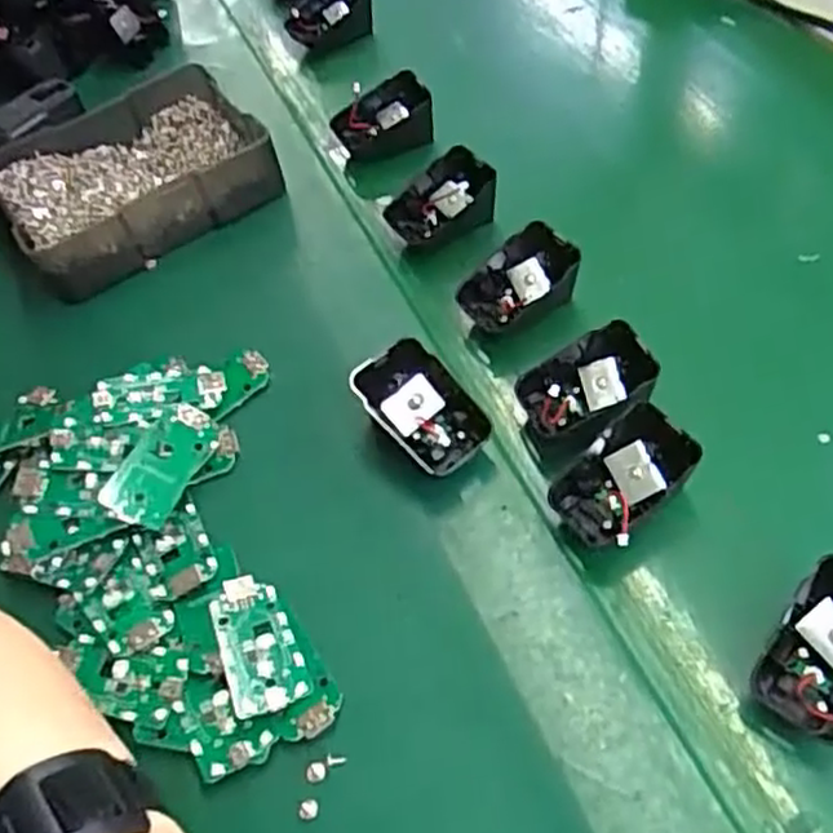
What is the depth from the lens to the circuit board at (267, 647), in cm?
37.9
